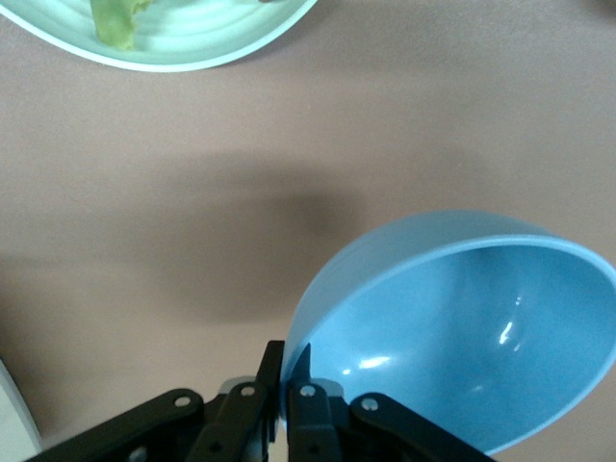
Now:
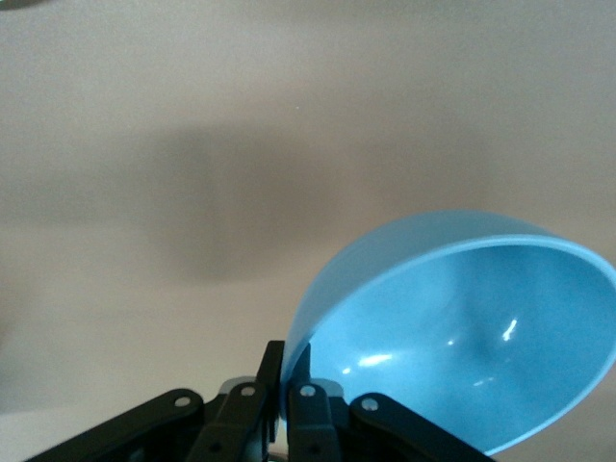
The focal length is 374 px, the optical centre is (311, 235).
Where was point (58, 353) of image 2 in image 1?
hidden
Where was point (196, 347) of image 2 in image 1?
hidden
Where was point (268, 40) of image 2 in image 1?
[448, 102]
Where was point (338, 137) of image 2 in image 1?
[491, 194]
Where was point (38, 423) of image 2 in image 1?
out of view
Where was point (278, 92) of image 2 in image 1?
[445, 151]
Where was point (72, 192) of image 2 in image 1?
[216, 244]
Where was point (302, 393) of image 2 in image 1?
on the gripper
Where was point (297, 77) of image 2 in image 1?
[467, 137]
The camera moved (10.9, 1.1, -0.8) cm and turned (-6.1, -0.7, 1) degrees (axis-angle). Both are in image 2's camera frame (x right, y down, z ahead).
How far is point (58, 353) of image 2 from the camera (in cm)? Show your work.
Same point in image 1: hidden, so can't triangulate
Depth ~ 36.8 cm
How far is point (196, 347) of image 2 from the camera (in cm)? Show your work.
Same point in image 1: hidden, so can't triangulate
Depth ~ 38.3 cm
